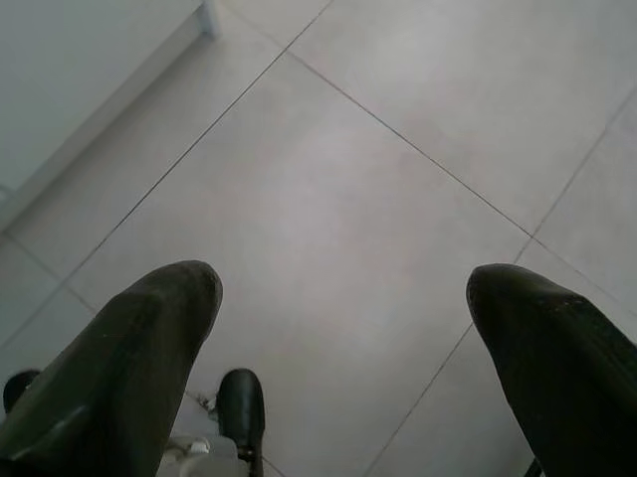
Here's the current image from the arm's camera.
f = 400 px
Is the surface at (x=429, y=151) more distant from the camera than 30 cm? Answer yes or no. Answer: yes
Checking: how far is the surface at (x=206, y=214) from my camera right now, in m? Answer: roughly 0.685 m
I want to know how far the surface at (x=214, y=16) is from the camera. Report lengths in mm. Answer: roughly 690 mm
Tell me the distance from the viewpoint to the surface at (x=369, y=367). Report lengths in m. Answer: roughly 0.648 m
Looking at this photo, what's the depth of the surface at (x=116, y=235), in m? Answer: roughly 0.680 m
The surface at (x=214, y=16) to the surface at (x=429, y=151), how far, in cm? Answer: roughly 44.1 cm
